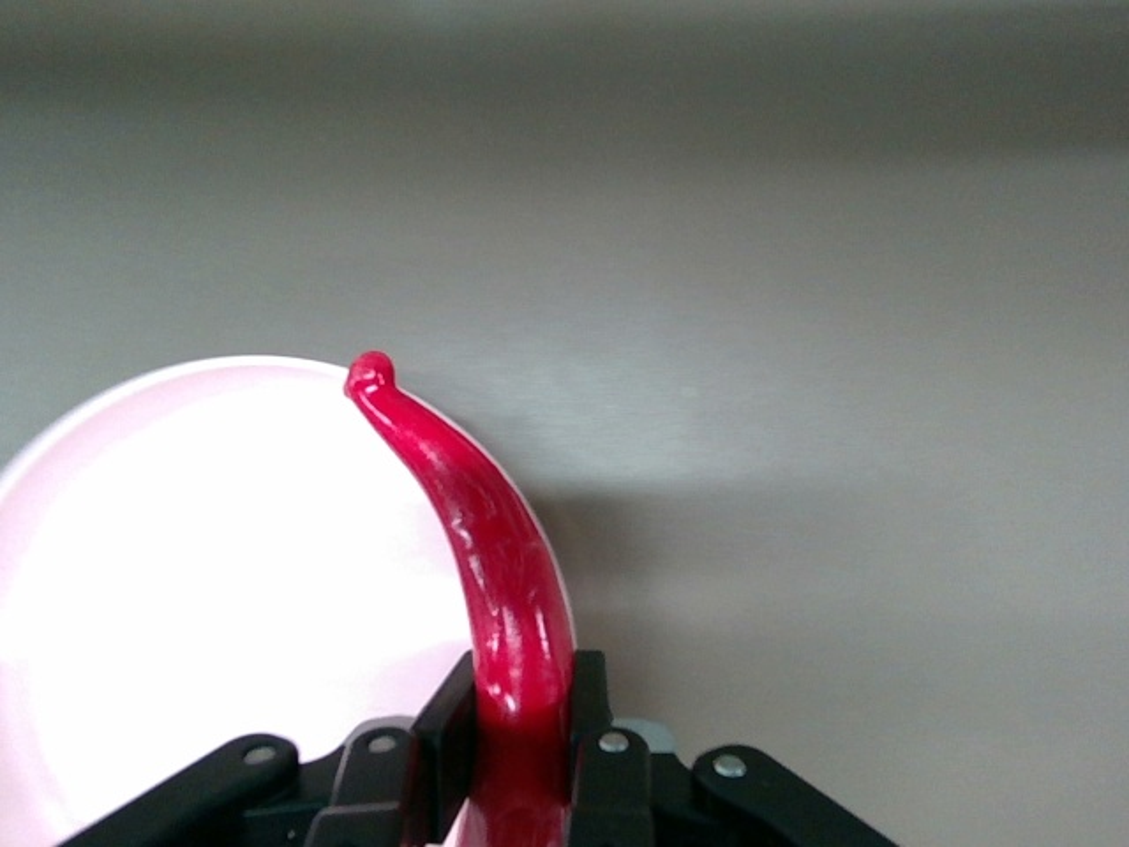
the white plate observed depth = 23.3 cm
